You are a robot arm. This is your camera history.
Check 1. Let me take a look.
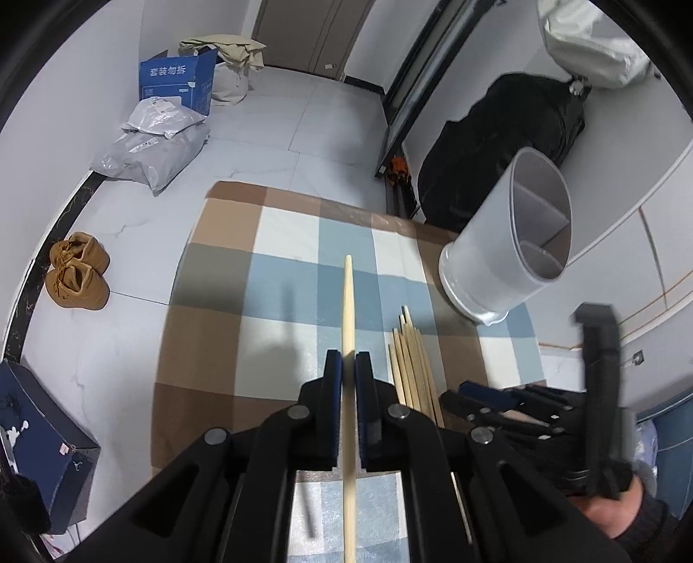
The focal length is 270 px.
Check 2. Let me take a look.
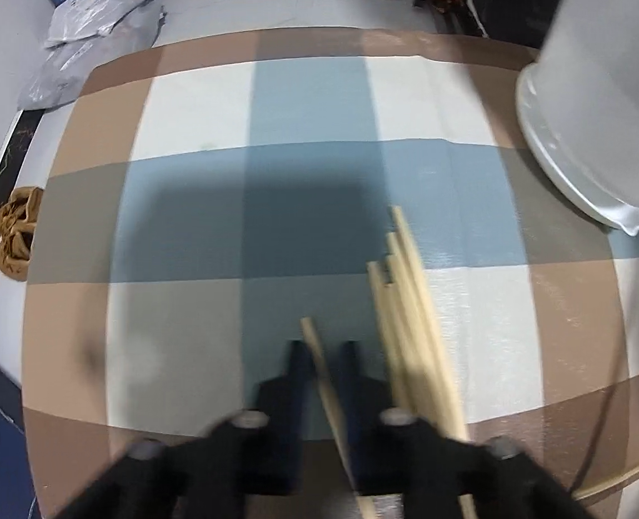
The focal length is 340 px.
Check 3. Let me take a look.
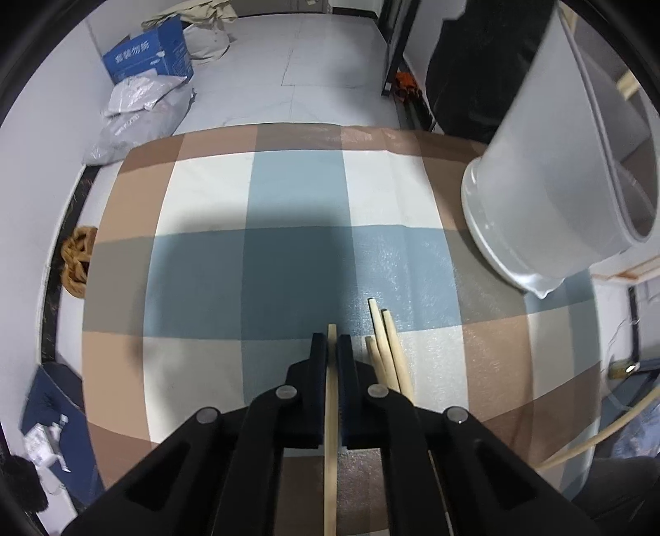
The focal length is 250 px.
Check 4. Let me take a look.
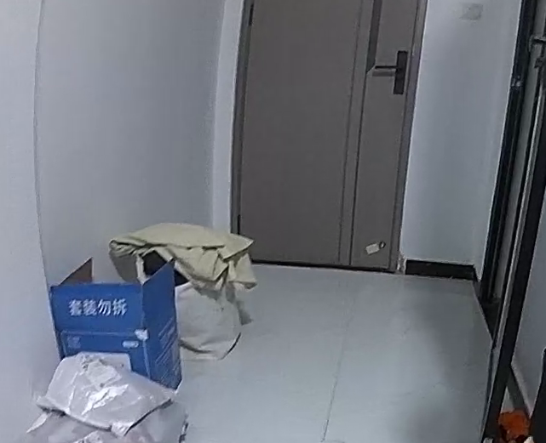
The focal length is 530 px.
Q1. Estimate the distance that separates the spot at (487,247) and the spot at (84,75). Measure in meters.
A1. 1.591m

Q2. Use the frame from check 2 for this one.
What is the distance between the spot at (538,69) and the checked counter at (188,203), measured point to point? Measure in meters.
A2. 0.173m

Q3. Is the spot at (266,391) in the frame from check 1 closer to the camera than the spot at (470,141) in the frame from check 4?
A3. Yes

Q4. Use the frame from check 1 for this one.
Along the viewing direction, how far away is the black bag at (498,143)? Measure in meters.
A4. 0.354m

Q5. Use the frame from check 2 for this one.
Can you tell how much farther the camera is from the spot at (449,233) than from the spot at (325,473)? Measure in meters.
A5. 0.027m

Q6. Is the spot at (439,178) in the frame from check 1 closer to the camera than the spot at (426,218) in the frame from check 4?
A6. Yes

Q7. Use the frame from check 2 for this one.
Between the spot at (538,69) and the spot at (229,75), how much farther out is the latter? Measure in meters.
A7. 0.041m

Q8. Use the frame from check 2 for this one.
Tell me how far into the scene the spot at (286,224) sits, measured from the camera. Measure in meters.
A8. 0.134m

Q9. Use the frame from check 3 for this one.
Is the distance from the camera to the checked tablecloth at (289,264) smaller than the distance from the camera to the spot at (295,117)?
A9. Yes

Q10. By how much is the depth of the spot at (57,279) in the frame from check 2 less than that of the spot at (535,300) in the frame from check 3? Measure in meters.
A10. 0.031m

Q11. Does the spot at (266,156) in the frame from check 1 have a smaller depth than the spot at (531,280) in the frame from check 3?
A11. No

